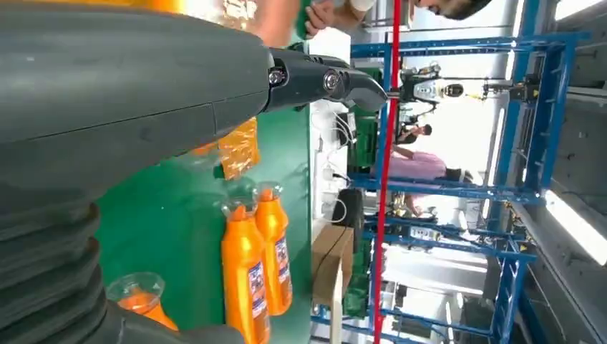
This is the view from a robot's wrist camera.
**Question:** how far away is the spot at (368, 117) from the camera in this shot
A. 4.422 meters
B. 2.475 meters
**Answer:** B.

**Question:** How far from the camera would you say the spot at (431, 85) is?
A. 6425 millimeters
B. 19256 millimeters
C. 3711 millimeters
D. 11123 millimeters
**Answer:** C.

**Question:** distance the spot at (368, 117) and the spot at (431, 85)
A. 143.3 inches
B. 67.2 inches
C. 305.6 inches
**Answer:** B.

